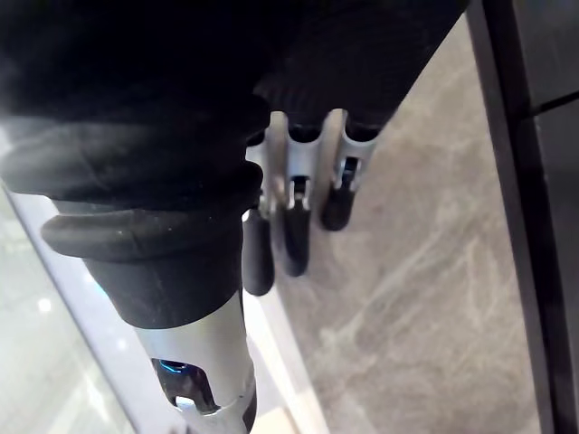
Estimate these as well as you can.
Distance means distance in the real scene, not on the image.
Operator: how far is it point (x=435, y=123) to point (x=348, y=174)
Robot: about 4.9 cm
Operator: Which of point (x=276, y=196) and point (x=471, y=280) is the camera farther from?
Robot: point (x=471, y=280)
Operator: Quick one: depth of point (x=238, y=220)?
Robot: about 6.3 cm
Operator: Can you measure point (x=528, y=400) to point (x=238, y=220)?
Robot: about 21.4 cm
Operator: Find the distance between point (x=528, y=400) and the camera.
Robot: about 16.1 cm
